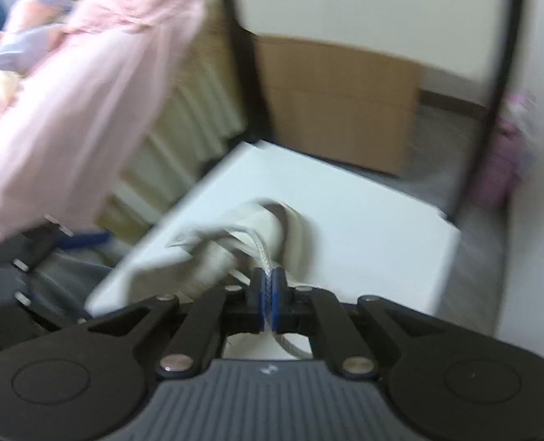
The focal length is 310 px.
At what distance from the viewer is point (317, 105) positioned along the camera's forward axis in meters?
0.756

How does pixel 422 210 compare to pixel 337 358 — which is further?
pixel 422 210

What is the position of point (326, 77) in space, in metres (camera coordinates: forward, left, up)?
(0.666, -0.130, 0.338)

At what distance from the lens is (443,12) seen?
0.186m

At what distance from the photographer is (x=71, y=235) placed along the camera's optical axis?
10.03 inches

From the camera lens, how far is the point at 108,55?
19.87 inches

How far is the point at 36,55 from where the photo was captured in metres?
0.664

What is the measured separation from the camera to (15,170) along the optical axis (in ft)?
1.290

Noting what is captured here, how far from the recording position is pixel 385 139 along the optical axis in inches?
29.05

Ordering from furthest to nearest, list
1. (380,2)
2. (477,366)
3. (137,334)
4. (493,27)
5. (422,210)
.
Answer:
(422,210) → (380,2) → (493,27) → (137,334) → (477,366)

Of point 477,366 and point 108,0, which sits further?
point 108,0

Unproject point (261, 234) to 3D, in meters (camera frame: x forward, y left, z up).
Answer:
(0.316, 0.011, -0.015)

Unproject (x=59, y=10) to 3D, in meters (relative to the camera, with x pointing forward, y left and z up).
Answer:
(0.811, 0.883, 0.851)

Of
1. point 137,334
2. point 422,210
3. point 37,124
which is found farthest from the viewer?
point 37,124

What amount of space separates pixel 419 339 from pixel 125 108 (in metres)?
0.639

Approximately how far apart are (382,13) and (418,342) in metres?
0.280

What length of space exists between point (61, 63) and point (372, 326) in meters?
0.852

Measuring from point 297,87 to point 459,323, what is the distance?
0.727m

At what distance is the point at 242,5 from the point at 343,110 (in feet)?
1.564

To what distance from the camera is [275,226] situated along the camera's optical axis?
1.068 feet

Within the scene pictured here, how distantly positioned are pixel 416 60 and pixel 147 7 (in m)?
0.638

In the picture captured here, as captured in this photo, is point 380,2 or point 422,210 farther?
point 422,210

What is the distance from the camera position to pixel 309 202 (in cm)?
40.5
